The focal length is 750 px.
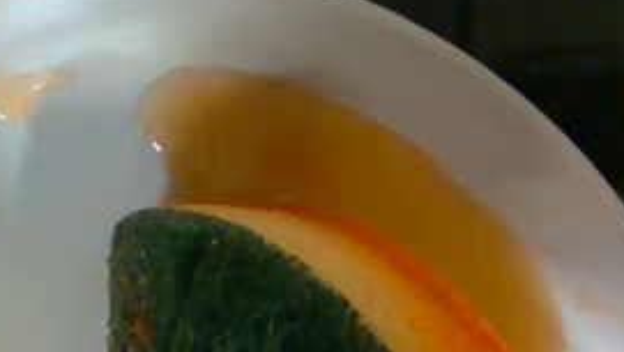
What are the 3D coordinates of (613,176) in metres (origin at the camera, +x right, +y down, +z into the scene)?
(0.047, 0.000, 0.128)

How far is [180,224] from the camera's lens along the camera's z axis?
0.301 feet

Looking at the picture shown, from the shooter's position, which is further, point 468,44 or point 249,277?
point 468,44

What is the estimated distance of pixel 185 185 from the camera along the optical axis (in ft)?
0.35

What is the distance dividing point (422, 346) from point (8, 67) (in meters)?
0.07

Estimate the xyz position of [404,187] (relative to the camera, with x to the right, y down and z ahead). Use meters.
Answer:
(0.013, 0.002, 0.114)

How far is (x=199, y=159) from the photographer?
107 millimetres

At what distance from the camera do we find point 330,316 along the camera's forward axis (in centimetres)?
9.2

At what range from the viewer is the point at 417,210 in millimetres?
115

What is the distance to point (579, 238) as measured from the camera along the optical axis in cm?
12.0

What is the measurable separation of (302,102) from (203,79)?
0.01 meters

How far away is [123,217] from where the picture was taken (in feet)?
0.32

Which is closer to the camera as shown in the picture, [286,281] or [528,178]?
[286,281]

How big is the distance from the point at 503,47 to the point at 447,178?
0.072 feet

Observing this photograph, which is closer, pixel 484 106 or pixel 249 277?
pixel 249 277

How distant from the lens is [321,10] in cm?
10.4

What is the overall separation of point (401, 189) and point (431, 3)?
1.09 inches

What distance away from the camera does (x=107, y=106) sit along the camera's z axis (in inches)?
4.05

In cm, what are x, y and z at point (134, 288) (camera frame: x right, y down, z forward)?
(-2.2, 1.4, 9.1)

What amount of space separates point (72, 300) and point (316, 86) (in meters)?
0.05
